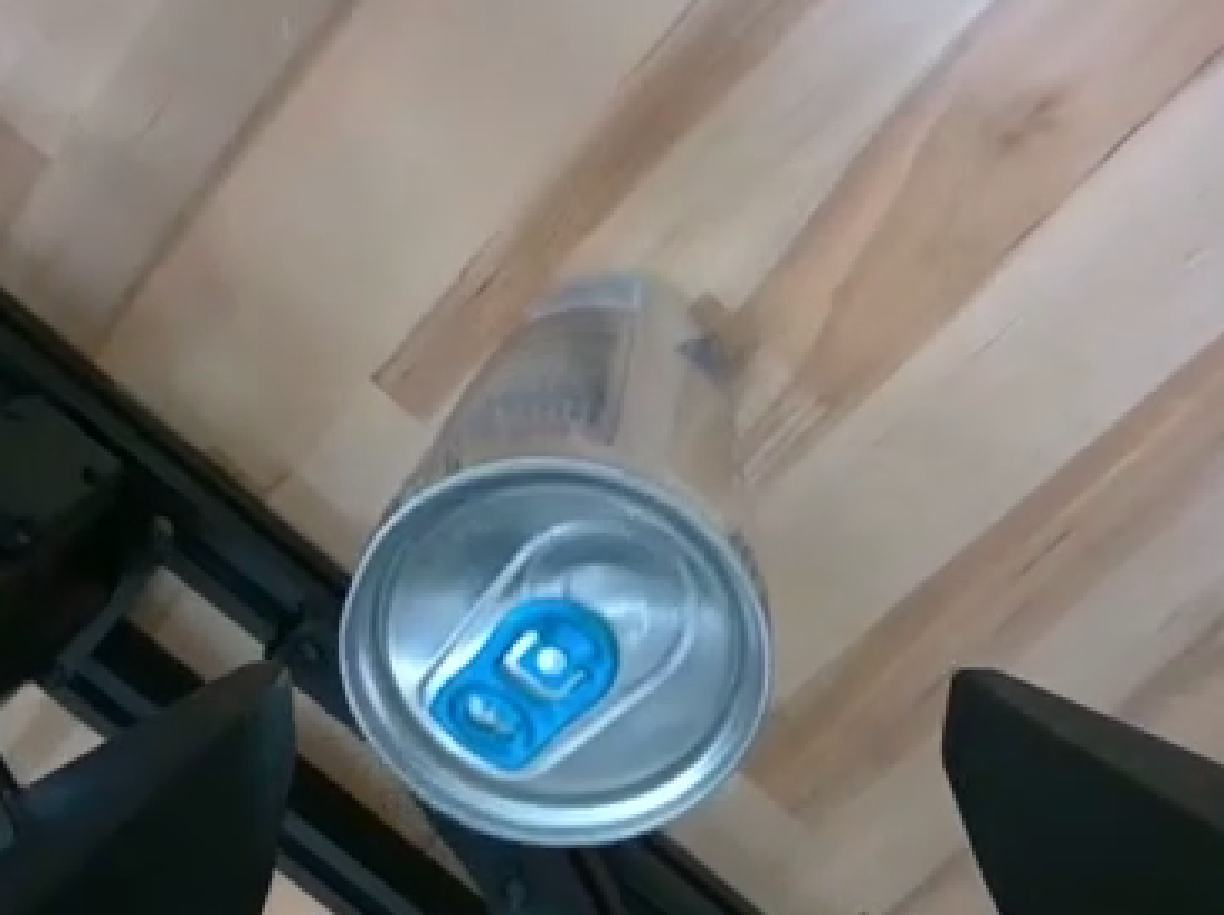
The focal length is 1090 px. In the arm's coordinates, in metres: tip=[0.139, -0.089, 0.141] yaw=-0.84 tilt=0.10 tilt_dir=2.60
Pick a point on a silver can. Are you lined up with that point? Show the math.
Silver can: pixel (554, 618)
Spot straight below the gripper: (625, 621)
Error right in the image ≈ -0.009 m
Error up in the image ≈ 0.001 m
Image right, in the arm's axes = (cos(yaw), sin(yaw)) = (cos(-0.84), sin(-0.84)) = (0.667, -0.745)
Image up, in the arm's axes = (-sin(yaw), cos(yaw)) = (0.745, 0.667)
Move = error right * image right + error up * image up = -0.009 * (0.667, -0.745) + 0.001 * (0.745, 0.667) = (-0.005, 0.007) m
New position = tip + move = (0.139, -0.089) + (-0.005, 0.007) = (0.134, -0.082) m
Length of the move = sqrt((-0.005)^2 + 0.007^2) = 0.009 m
Lined up (within 0.02 m)? 0.009 < 0.02, so yes
